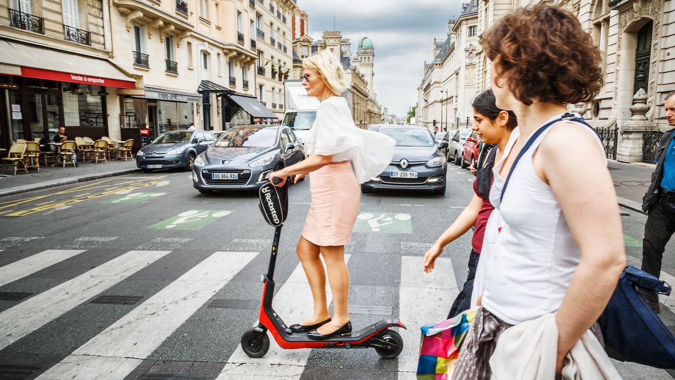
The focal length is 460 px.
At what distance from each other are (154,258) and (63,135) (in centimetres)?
1499

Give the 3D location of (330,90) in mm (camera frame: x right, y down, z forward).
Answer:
(-46, -639, 2962)

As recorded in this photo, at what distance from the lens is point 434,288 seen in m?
4.52

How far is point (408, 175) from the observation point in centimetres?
1012

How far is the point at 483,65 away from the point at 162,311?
1708 inches

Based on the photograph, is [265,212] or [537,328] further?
[265,212]

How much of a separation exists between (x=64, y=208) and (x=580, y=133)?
393 inches

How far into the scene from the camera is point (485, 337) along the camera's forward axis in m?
1.46

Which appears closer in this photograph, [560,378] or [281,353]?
[560,378]

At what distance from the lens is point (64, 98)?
19307 mm

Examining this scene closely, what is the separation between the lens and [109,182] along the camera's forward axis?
13716mm

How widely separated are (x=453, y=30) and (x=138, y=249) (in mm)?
79663

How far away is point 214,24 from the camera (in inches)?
1315

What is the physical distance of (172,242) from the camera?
21.1 feet

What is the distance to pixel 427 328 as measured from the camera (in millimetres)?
1611

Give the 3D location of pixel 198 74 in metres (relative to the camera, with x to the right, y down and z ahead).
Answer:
(-9.20, -7.61, 30.52)

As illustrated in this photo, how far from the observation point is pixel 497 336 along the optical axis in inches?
56.9

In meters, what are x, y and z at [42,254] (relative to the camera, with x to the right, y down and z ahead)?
(-3.72, 0.82, 5.83)

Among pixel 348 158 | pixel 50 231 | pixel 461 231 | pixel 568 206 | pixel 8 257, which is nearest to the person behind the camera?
pixel 568 206

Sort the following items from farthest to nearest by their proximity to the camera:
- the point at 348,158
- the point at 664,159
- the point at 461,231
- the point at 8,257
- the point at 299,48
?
the point at 299,48 → the point at 8,257 → the point at 664,159 → the point at 348,158 → the point at 461,231

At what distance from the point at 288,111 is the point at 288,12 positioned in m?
35.5

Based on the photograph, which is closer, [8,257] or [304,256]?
[304,256]

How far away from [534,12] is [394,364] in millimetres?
2405
